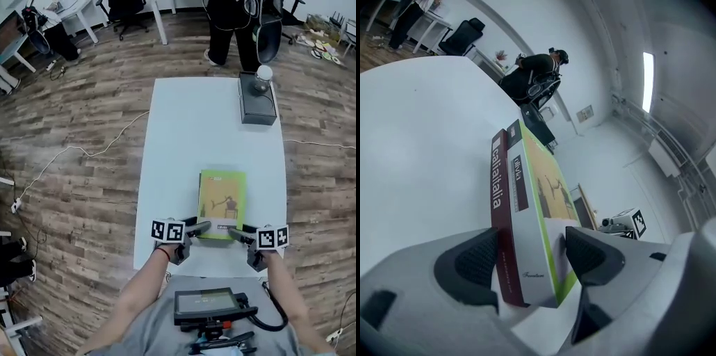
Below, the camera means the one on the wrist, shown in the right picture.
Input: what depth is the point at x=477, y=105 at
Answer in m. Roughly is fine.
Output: Around 0.19 m.
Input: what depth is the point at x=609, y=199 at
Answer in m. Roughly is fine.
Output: Around 2.39 m.
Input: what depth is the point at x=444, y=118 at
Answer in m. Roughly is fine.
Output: Around 0.10 m.
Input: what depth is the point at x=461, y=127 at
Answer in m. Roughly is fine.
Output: Around 0.13 m.
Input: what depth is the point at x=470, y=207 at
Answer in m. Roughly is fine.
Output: Around 0.10 m.
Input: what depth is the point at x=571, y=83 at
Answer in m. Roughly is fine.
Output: Around 2.03 m.
